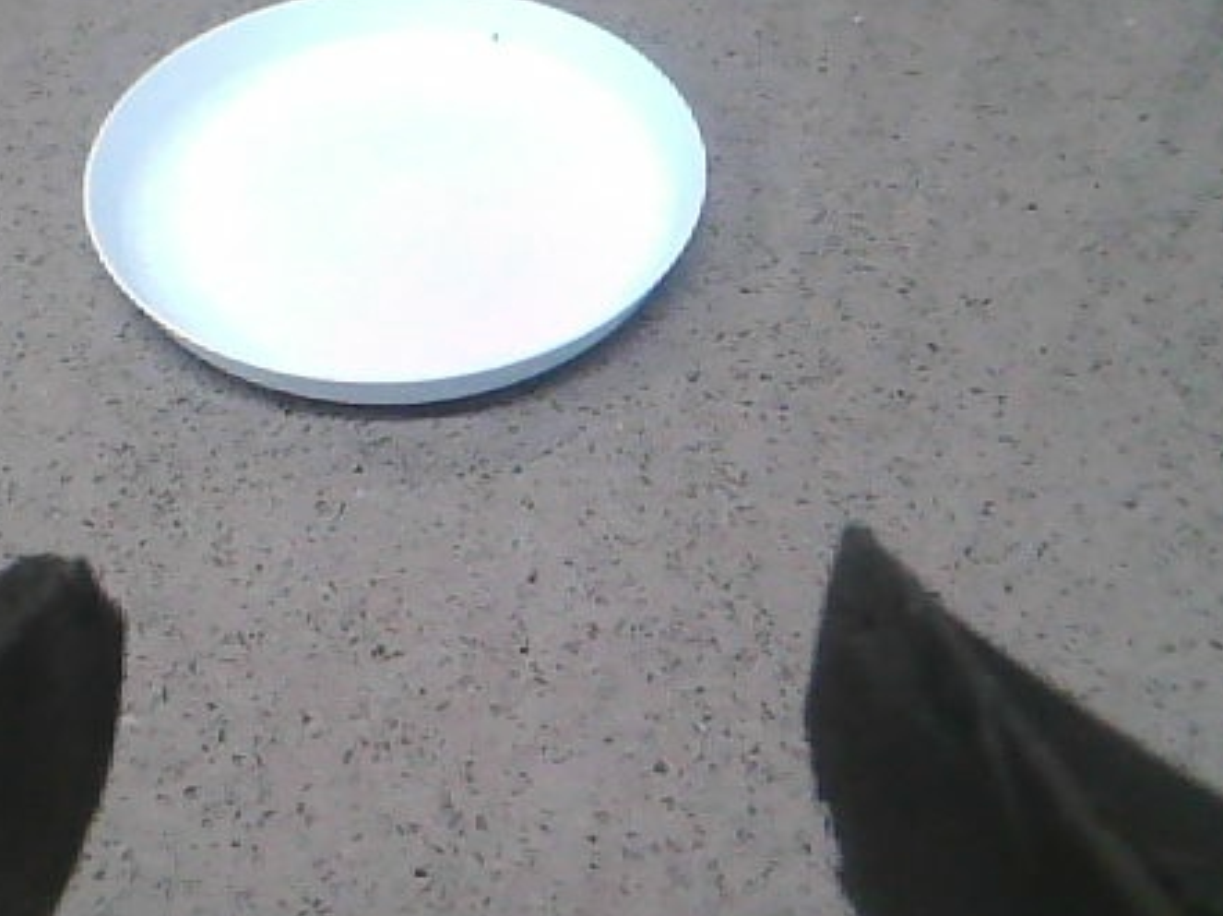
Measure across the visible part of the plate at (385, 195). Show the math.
Physical size ~ 18.0 cm
Opposite edges: (87, 195), (704, 195)
Size in pixels = 704 - 87 = 617 px
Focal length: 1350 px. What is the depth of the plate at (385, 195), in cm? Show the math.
Depth = focal length * physical size / size in pixels = 1350 * 18.0 / 617 = 39.4 cm
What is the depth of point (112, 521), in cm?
34.0
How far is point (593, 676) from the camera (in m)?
0.308
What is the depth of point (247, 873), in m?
0.278
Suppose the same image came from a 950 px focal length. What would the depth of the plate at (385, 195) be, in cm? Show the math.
Depth = focal length * physical size / size in pixels = 950 * 18.0 / 617 = 27.7 cm
